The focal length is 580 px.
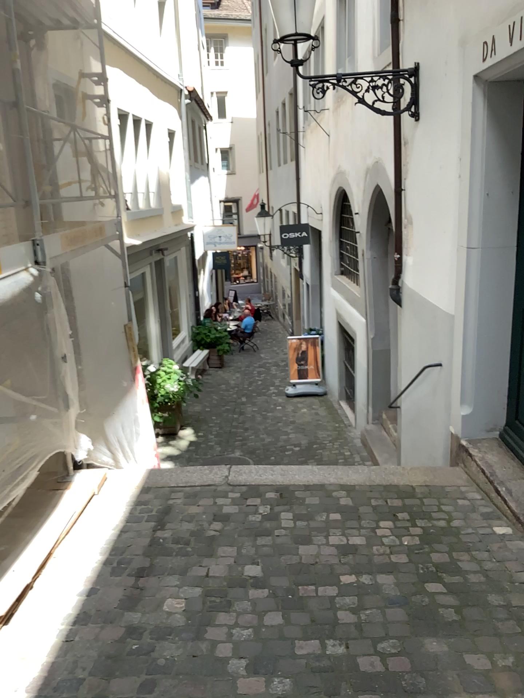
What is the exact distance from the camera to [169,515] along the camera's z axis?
353 cm

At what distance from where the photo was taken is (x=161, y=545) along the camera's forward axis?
123 inches

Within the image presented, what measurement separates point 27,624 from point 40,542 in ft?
2.50

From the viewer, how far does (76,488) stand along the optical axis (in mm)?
3965

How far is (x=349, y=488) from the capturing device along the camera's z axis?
3.88m

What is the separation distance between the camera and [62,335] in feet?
12.8

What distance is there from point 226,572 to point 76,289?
2.58 metres

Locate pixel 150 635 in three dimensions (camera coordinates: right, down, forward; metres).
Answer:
(-0.45, 1.16, 2.34)

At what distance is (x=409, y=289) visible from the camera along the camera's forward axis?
16.2 feet

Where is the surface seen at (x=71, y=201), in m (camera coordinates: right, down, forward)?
(-1.42, -1.08, 4.32)

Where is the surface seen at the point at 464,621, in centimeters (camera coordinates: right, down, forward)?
(81, 110, 234)

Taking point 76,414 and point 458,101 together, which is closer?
point 458,101

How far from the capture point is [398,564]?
2.83 metres

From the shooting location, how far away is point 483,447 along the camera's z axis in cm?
394

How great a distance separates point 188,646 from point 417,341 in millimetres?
3285

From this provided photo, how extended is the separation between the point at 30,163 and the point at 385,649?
3194 millimetres

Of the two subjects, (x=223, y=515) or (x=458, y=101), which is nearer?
(x=223, y=515)

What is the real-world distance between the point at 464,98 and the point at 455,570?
2813 mm

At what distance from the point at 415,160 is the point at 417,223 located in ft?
1.64

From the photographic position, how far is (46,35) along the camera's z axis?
12.6 ft

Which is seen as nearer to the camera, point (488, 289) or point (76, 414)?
point (488, 289)

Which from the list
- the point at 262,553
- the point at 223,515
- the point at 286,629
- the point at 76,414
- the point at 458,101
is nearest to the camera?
the point at 286,629

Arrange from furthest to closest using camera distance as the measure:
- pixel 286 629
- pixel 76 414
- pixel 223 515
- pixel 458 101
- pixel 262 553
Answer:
pixel 76 414
pixel 458 101
pixel 223 515
pixel 262 553
pixel 286 629
